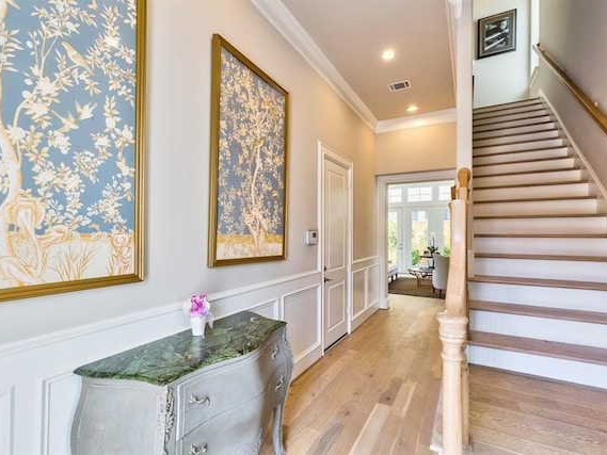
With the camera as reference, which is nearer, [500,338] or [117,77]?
[117,77]

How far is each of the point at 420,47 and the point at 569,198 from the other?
203cm

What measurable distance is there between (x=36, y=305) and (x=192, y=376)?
61 cm

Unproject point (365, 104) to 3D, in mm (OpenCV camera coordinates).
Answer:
(836, -1671, 4132)

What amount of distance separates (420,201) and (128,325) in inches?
342

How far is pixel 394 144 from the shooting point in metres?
4.77

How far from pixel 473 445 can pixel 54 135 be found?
232 cm

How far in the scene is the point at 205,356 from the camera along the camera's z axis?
1.25m

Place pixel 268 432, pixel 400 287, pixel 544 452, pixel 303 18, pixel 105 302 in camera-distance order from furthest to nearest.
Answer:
pixel 400 287 → pixel 303 18 → pixel 268 432 → pixel 544 452 → pixel 105 302

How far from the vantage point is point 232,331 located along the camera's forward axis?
5.09ft

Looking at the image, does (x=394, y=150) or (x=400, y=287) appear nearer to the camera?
(x=394, y=150)

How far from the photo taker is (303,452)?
1.76 meters

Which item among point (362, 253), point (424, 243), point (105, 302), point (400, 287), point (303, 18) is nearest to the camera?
point (105, 302)

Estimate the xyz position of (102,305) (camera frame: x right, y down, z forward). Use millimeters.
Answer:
(-842, 326, 1236)

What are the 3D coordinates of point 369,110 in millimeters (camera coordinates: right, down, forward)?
(933, -1667, 4311)

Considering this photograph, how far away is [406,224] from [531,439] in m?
7.82

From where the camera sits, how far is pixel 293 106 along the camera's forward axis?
8.72 feet

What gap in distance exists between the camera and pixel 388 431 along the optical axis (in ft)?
6.43

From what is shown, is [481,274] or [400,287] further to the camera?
[400,287]

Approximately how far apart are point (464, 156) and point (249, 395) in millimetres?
2450

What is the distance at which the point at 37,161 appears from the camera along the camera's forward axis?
1.03 metres

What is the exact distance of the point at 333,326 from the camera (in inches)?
136

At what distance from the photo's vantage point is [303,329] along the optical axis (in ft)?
9.21
